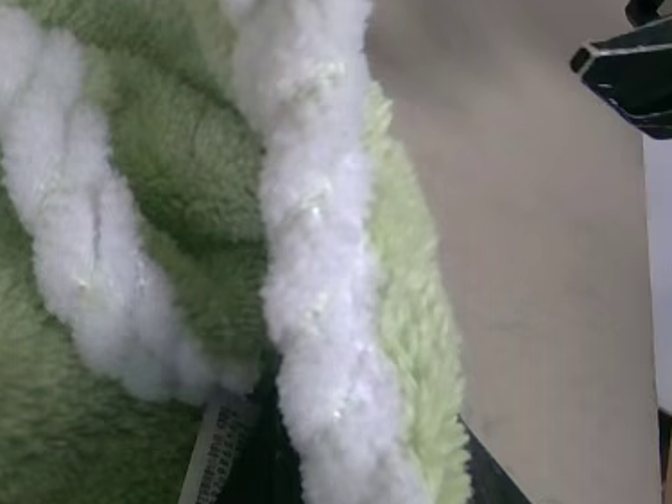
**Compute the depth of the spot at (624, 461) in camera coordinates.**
232 mm

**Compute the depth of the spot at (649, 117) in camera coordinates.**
140 mm

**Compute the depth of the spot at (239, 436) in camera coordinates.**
82 mm

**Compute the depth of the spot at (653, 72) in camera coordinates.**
131 mm

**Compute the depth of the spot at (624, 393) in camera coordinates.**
246 mm

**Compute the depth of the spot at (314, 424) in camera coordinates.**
57 mm

